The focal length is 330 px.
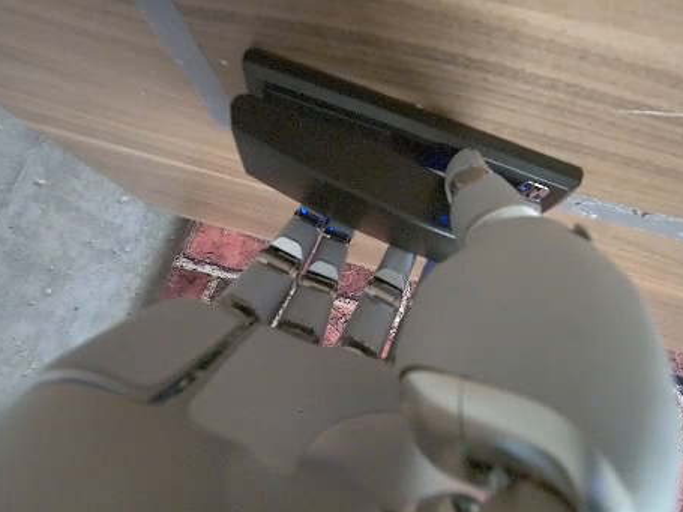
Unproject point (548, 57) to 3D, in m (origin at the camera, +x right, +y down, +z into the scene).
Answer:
(0.066, -0.058, 0.101)

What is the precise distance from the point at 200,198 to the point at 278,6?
0.272 m

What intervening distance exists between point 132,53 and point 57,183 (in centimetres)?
24.8

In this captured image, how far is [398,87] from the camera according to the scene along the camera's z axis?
128mm

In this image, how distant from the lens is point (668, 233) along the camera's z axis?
15.9 cm

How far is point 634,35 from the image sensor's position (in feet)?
0.283

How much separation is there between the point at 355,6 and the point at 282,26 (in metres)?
0.031

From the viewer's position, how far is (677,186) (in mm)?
128

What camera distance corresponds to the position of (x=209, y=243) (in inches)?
18.26

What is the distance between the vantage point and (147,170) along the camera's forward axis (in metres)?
0.333

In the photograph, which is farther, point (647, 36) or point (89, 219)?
point (89, 219)

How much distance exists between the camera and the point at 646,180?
0.131 meters

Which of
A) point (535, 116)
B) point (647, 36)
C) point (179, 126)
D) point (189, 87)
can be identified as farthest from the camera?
point (179, 126)

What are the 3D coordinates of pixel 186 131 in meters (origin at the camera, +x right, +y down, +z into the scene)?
(-0.098, -0.074, 0.233)

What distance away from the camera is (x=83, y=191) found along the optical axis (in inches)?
14.99

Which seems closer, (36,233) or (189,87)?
(189,87)

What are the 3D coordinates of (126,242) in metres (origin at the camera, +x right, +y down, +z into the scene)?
(-0.261, -0.014, 0.450)

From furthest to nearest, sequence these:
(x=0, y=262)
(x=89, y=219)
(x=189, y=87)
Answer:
1. (x=89, y=219)
2. (x=0, y=262)
3. (x=189, y=87)

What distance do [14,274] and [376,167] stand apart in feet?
1.237

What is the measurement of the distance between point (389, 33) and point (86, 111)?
236mm

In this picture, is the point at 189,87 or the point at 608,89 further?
the point at 189,87

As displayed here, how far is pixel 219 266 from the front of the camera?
45.2cm

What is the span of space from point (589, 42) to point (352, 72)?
3.07 inches
